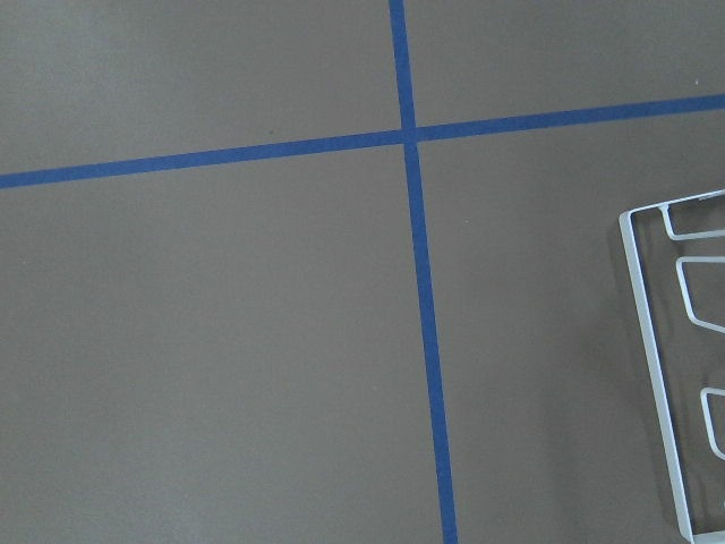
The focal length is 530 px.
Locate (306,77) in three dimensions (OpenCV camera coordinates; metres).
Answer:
(-0.040, -0.141, 0.378)

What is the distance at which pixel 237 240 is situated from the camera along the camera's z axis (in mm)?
381

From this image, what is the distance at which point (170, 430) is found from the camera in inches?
15.10

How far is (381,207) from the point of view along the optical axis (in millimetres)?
374

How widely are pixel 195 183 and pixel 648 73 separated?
1.077 ft

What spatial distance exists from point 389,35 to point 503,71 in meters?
0.085

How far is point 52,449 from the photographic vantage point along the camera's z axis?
0.388 m

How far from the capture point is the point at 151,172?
38.5 centimetres

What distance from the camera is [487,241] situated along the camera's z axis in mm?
370

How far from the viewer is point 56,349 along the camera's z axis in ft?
1.274

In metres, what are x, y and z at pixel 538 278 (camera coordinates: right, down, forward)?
(0.123, 0.003, 0.367)

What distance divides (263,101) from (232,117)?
0.025 meters

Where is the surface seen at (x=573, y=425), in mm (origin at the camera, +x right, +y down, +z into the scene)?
(147, 105, 366)

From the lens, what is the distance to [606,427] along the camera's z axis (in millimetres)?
364

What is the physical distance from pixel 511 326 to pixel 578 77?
18.0cm

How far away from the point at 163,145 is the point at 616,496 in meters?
0.406

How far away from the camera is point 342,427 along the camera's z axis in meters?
0.376

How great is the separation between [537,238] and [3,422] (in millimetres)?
413
